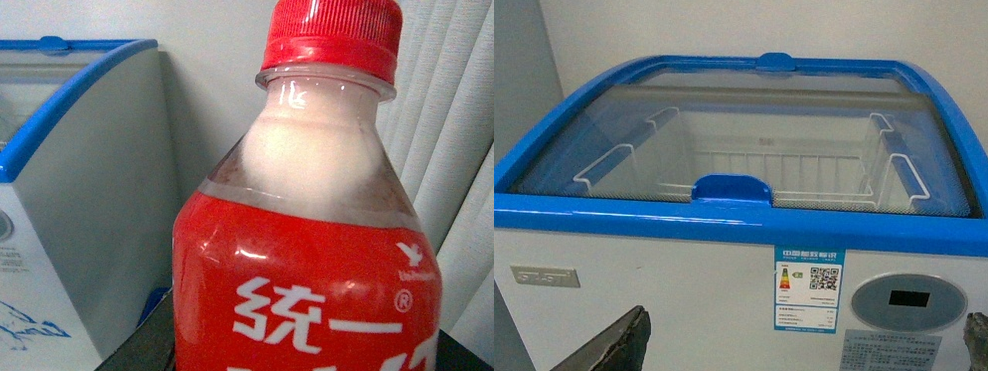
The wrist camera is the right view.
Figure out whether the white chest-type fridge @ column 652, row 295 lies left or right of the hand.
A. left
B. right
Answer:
A
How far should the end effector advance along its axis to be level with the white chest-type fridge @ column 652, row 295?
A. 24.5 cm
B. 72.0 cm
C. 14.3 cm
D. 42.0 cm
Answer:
A
